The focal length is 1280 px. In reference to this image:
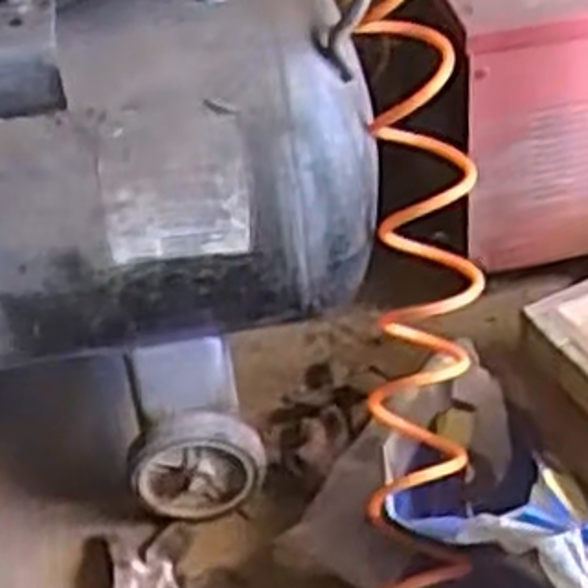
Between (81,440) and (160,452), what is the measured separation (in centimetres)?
19.7

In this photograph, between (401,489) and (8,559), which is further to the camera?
(8,559)

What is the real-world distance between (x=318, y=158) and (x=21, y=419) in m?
0.480

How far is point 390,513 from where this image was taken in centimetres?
98.7

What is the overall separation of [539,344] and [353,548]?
22.5 centimetres

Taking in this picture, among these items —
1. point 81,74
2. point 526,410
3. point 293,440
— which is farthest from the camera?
point 293,440

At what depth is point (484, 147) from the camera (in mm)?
1195

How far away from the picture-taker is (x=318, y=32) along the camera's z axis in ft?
3.133

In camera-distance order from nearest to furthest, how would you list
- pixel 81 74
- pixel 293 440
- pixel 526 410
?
pixel 81 74 < pixel 526 410 < pixel 293 440

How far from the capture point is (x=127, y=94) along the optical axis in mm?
928

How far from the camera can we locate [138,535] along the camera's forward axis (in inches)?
43.94

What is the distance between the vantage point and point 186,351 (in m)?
1.082

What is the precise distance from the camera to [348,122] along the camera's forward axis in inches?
37.77

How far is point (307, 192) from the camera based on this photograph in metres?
0.951

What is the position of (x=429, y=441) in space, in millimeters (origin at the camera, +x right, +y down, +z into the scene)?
(110, 119, 1044)

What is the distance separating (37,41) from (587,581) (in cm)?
53.1

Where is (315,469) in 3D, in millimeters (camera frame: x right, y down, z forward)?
(19, 154, 1140)

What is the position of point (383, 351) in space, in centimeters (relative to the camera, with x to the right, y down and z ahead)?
(8.7, 5.6, 125.6)

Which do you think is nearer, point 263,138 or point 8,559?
point 263,138

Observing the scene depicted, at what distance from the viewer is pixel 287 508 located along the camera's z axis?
111.6cm

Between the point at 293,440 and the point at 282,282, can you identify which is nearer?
the point at 282,282

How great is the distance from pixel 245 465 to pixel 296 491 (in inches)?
2.31

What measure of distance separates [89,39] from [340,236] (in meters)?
0.239
